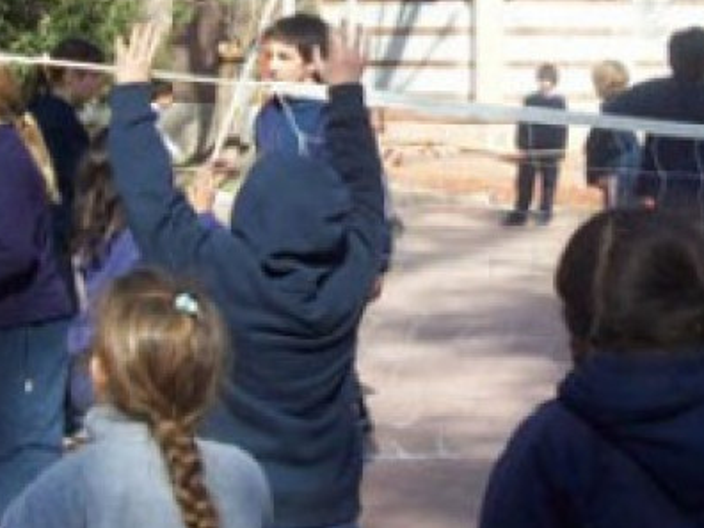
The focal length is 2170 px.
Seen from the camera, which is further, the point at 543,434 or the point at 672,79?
the point at 672,79

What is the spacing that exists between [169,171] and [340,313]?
1.69 feet

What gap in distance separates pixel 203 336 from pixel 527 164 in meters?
15.7

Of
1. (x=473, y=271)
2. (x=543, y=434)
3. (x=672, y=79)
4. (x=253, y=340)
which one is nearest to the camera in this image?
(x=543, y=434)

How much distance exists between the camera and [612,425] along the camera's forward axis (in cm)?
346

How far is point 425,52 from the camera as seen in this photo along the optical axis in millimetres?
30698

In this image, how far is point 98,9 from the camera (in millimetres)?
23305

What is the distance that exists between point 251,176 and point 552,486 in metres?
1.81

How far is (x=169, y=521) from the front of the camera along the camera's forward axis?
11.8ft

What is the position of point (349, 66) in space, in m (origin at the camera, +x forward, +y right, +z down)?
(5.20, -0.01, -0.47)

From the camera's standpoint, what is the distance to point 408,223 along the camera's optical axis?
20101mm

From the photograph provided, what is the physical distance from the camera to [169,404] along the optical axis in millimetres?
3672

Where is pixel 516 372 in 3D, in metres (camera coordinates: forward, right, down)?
(12.38, 0.94, 0.62)

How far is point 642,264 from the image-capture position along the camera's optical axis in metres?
3.54

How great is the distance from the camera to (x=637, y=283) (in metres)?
3.53

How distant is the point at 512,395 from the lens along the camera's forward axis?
11614 millimetres

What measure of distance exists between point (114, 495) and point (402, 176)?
18430 mm

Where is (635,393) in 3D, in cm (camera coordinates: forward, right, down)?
(345, 45, 21)

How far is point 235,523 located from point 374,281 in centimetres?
152

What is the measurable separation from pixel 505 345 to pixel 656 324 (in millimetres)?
9870

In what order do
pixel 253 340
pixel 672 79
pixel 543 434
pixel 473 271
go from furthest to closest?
pixel 473 271, pixel 672 79, pixel 253 340, pixel 543 434

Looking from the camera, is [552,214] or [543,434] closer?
[543,434]

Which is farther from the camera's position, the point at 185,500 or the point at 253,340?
the point at 253,340
